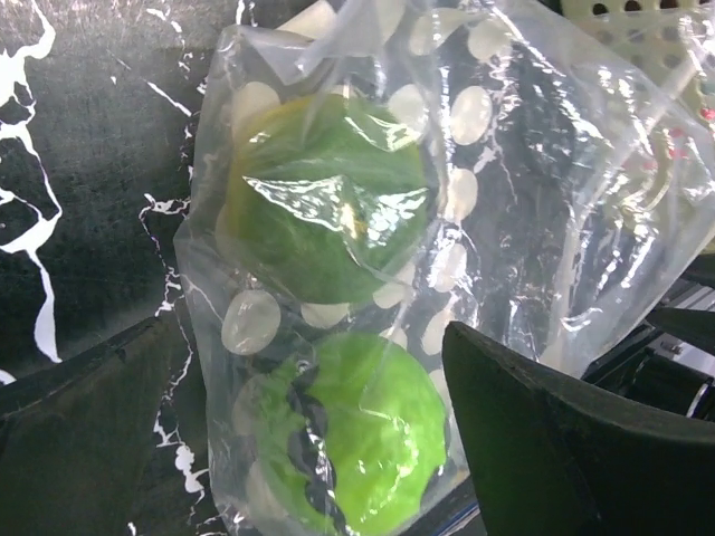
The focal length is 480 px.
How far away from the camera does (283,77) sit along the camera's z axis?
0.17 m

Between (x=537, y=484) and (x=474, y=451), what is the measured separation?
33 mm

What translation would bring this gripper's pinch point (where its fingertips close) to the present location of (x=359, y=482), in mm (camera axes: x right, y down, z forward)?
(17, 55, 18)

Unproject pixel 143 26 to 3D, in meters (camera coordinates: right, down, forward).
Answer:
(-0.067, -0.075, 0.144)

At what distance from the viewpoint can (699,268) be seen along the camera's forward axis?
10.65 inches

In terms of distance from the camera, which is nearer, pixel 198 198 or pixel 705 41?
pixel 198 198

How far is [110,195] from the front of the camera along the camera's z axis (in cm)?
15.3

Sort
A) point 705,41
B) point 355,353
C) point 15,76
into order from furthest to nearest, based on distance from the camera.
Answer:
1. point 705,41
2. point 355,353
3. point 15,76

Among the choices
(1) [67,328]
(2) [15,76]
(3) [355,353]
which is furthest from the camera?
(3) [355,353]

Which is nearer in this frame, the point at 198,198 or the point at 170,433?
the point at 198,198

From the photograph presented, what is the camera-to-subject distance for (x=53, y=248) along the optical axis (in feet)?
0.48

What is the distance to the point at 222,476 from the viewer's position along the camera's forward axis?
22.2cm

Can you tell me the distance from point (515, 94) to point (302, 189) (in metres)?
0.18

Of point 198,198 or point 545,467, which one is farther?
point 198,198

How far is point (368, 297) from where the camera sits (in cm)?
16.8

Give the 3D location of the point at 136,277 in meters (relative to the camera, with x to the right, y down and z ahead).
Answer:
(-0.079, 0.003, 0.167)

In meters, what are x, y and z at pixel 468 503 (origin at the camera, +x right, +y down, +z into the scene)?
(0.090, 0.191, 0.398)

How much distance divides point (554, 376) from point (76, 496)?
0.311ft

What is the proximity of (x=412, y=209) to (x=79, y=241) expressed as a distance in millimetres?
110

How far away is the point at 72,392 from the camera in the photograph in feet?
0.27

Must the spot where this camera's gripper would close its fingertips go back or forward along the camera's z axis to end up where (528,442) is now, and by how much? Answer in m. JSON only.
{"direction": "back", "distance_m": 0.055}

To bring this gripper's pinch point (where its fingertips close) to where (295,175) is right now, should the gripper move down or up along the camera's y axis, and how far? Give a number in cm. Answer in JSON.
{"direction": "up", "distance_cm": 4.6}

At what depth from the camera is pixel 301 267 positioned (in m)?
0.15

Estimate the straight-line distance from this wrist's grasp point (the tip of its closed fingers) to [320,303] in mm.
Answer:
17

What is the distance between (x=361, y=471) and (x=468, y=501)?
275 mm

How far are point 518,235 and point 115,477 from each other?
0.27m

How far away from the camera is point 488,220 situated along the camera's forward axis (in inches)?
11.50
